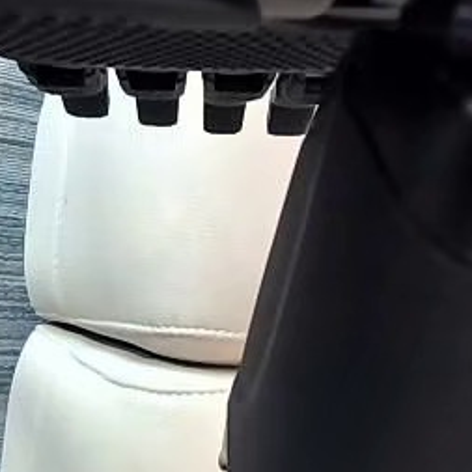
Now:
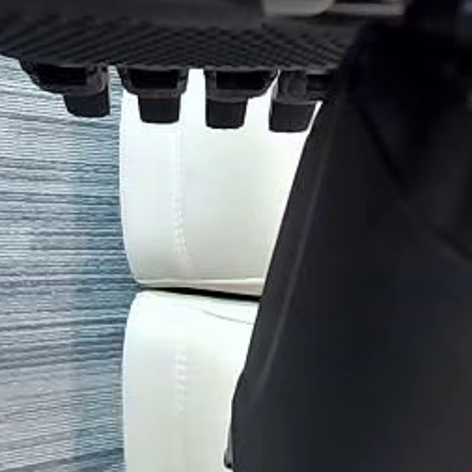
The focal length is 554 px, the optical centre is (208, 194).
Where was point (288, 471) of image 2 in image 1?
on the gripper
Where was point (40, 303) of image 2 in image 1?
out of view
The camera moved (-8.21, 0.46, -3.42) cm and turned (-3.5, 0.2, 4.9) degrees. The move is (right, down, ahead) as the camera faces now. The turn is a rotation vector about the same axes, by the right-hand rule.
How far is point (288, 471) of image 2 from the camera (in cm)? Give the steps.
In image 1: it moves with the camera, so can't triangulate
Depth ≈ 6.0 cm
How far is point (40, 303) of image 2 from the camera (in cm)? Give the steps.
In image 1: out of view, so can't triangulate
Depth ≈ 59.1 cm
